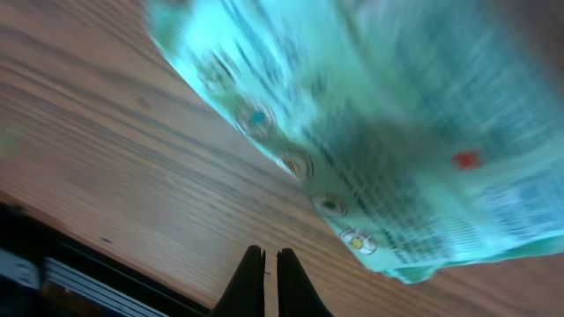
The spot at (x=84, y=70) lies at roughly 5 in from the camera.
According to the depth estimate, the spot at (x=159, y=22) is 4 in from the camera.
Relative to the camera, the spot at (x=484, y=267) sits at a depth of 5 in.
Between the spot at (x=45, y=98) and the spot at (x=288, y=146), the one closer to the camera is the spot at (x=288, y=146).
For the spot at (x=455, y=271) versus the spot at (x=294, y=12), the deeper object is the spot at (x=455, y=271).
